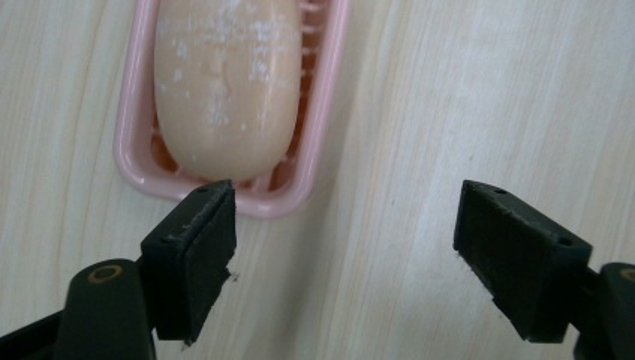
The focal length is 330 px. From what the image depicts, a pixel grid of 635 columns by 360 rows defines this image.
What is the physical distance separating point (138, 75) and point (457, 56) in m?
0.147

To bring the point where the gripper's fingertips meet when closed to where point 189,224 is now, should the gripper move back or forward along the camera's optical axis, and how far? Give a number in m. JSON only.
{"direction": "back", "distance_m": 0.042}

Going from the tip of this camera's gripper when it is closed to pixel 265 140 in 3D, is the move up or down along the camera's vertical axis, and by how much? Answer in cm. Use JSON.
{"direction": "up", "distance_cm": 2.2}

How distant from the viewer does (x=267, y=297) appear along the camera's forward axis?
0.170 m

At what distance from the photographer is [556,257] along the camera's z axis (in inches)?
2.58

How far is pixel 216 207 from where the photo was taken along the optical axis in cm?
8.3

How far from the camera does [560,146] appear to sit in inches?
6.50

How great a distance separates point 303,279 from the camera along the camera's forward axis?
0.169 metres

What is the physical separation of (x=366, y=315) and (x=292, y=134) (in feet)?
0.341

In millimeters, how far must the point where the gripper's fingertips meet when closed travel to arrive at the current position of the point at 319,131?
34

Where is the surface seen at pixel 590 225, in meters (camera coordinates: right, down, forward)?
(0.142, 0.024, 0.168)

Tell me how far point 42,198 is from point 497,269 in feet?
0.674

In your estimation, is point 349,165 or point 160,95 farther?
point 349,165

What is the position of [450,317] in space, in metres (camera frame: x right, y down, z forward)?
(0.070, 0.072, 0.171)

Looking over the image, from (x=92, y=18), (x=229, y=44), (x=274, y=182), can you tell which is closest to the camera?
(x=229, y=44)

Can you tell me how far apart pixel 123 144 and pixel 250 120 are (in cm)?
5.7

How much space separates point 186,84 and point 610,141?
0.667 ft

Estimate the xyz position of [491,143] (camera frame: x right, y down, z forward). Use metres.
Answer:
(0.089, -0.019, 0.165)

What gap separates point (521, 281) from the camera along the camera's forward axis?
0.242ft

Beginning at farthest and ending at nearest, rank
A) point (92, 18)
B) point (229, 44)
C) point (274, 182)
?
point (92, 18) → point (274, 182) → point (229, 44)

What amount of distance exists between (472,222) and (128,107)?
133 millimetres

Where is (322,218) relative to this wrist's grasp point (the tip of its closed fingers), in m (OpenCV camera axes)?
(-0.007, 0.012, 0.053)

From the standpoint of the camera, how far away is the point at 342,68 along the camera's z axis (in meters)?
0.162

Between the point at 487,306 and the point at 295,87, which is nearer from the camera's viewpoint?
the point at 295,87

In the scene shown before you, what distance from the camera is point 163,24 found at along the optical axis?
119mm

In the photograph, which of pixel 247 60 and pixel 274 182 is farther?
pixel 274 182

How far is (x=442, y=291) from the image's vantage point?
0.170 m
